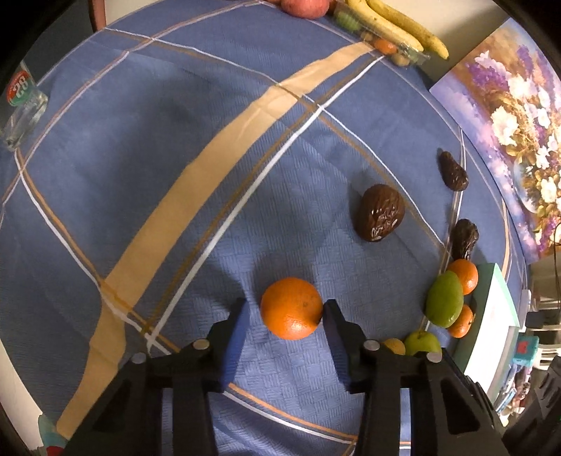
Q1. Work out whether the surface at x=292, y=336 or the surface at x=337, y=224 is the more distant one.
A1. The surface at x=337, y=224.

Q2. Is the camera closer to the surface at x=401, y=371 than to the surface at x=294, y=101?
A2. Yes.

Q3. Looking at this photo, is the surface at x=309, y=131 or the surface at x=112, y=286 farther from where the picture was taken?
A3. The surface at x=309, y=131.

